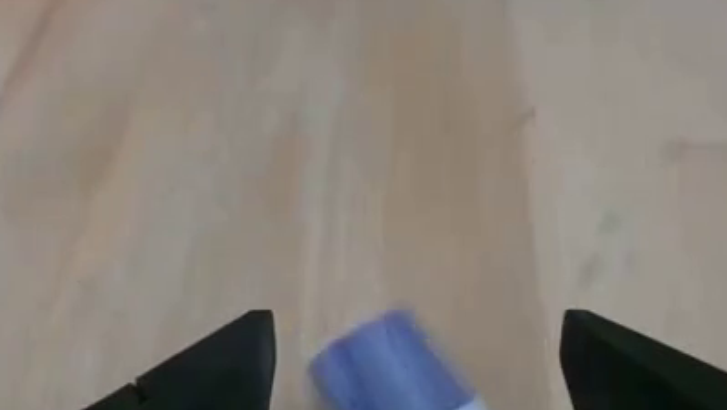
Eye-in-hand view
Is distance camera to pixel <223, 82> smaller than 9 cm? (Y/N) N
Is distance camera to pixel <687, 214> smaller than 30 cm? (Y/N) Y
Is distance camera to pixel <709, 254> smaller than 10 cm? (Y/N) N
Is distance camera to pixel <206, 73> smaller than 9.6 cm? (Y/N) N
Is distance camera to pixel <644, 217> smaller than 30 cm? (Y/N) Y
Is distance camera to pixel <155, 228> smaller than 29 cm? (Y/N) Y
